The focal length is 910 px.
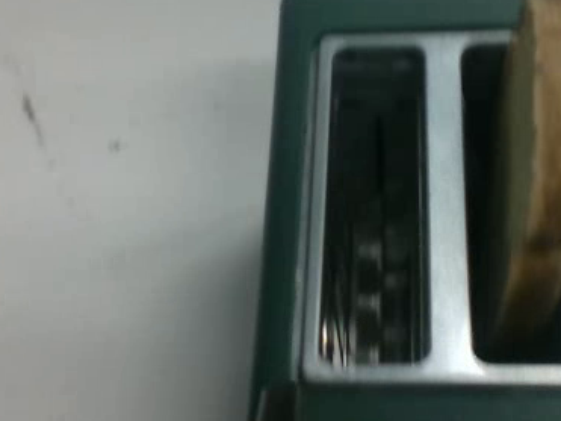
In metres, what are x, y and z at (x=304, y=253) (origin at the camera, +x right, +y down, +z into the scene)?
(0.008, 0.014, 0.295)

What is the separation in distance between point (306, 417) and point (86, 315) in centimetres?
24.5

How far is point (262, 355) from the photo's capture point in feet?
0.914

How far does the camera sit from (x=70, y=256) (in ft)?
1.666

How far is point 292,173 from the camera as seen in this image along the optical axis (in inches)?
12.51

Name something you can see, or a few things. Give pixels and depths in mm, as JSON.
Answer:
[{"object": "slice", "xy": [540, 170], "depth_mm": 257}, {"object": "toaster", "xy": [313, 156], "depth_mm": 322}]

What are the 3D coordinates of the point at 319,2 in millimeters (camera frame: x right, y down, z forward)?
(16, -83, 369)

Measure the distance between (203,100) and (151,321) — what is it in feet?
0.475

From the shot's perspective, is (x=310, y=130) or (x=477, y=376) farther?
(x=310, y=130)

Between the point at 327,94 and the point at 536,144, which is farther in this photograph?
the point at 327,94

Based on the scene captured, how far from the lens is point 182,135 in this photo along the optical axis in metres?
0.542

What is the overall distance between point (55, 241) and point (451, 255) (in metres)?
0.286

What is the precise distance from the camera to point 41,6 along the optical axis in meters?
0.608

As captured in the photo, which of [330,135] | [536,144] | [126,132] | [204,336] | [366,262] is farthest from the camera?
[126,132]

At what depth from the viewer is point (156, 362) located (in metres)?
0.470

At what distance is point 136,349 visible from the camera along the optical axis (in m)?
0.475

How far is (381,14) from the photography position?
362 millimetres

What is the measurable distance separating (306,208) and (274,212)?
1.1 cm
